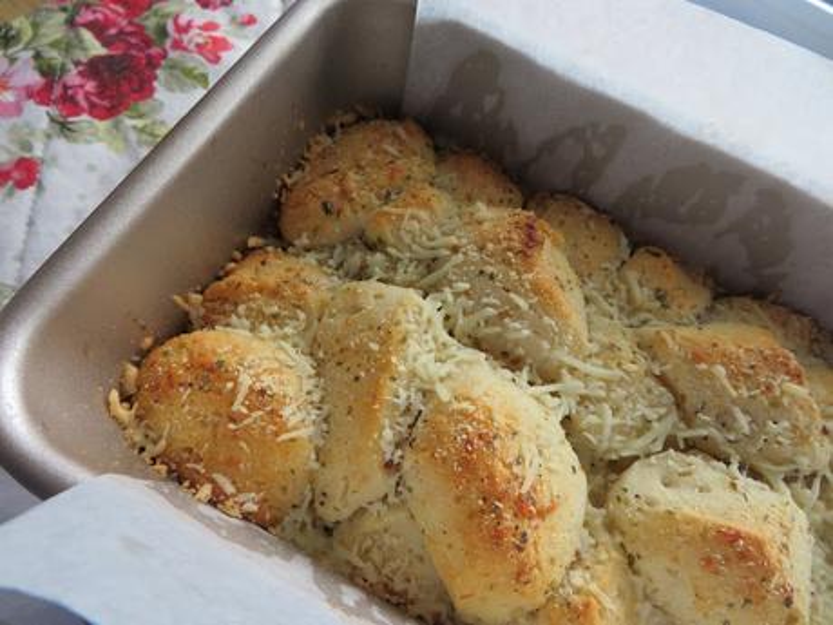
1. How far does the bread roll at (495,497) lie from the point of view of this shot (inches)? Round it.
around 15 inches
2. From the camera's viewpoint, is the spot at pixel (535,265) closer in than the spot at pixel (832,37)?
yes
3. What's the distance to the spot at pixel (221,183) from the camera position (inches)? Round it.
around 17 inches
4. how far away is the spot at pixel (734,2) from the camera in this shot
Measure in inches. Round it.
around 20 inches
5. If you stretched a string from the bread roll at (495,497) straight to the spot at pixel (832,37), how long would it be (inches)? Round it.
around 9 inches
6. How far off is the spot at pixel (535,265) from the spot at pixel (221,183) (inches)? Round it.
around 4 inches
